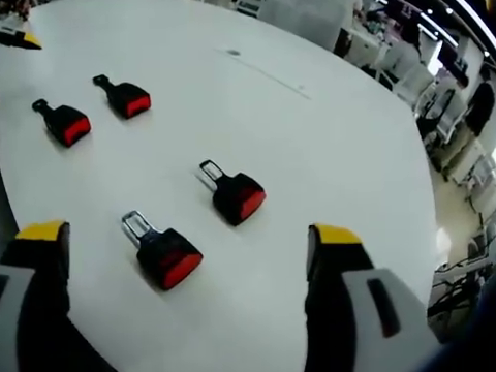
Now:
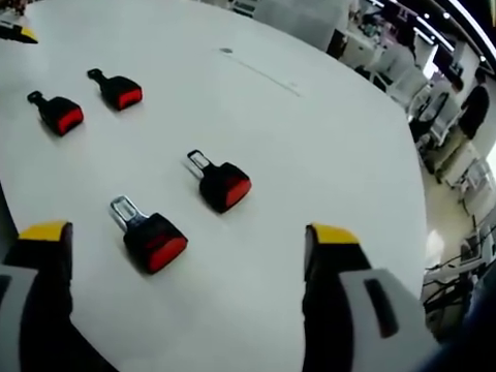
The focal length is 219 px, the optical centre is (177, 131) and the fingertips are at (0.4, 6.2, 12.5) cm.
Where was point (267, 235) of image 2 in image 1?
[280, 245]
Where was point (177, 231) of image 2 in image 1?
[191, 247]
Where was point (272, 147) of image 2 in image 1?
[283, 153]
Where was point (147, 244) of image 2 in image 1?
[162, 261]
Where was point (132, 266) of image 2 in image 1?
[146, 282]
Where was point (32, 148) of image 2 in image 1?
[38, 159]
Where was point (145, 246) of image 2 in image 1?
[159, 263]
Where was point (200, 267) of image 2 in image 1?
[214, 279]
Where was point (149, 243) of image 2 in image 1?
[164, 260]
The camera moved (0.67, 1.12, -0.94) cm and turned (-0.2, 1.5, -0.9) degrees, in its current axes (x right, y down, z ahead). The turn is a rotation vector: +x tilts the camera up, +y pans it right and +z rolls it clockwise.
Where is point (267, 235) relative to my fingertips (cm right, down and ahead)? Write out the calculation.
In image 1: (280, 245)
Lens distortion: too large to triangulate
Depth by eye ≈ 21.7 cm
Right of the camera ≈ 10.3 cm
Down from the camera ≈ 12.0 cm
Offset = (right, down, depth) − fingertips = (10.3, 12.0, 21.7) − (0.4, 6.2, 12.5) = (9.9, 5.8, 9.2) cm
Would closing now pinch that exact spot? no
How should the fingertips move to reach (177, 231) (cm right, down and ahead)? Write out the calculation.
In image 1: (191, 247)
Lens distortion: too large to triangulate
Depth by eye ≈ 19.0 cm
Right of the camera ≈ 0.0 cm
Down from the camera ≈ 9.5 cm
Offset = (right, down, depth) − fingertips = (0.0, 9.5, 19.0) − (0.4, 6.2, 12.5) = (-0.4, 3.3, 6.5) cm
Would closing now pinch that exact spot? no
